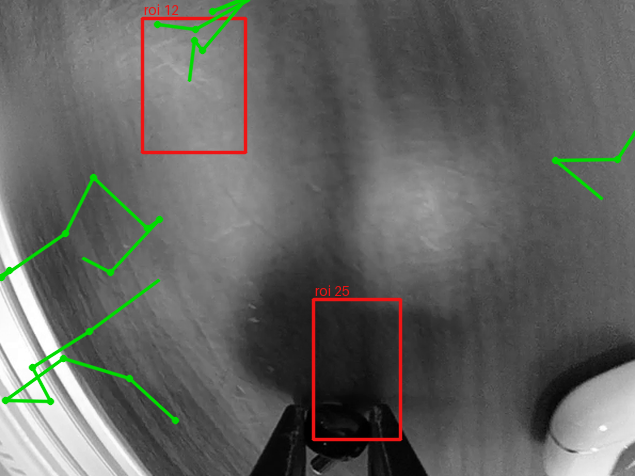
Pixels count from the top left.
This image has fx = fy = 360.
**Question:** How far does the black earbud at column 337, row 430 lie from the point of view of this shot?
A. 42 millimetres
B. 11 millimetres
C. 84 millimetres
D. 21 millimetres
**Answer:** C

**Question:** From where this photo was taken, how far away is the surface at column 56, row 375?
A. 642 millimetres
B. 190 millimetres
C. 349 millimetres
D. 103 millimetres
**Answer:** D

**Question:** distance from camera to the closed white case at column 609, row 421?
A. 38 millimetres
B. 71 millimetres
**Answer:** B

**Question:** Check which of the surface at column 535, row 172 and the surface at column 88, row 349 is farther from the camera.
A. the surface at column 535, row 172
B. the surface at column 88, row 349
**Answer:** B

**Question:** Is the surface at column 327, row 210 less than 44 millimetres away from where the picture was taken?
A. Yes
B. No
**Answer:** B

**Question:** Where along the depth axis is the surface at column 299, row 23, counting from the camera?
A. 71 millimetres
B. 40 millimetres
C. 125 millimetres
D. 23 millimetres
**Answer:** A

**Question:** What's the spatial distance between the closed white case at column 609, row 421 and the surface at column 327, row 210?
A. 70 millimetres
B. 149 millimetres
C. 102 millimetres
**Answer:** C

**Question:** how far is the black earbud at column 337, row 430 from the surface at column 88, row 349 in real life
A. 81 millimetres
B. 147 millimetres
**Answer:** A

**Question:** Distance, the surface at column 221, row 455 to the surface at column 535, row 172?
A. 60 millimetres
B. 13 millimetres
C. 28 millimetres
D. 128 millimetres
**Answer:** D

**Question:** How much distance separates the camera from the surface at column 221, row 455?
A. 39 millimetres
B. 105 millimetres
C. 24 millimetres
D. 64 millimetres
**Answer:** B

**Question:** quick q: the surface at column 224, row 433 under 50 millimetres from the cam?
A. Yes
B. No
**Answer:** B

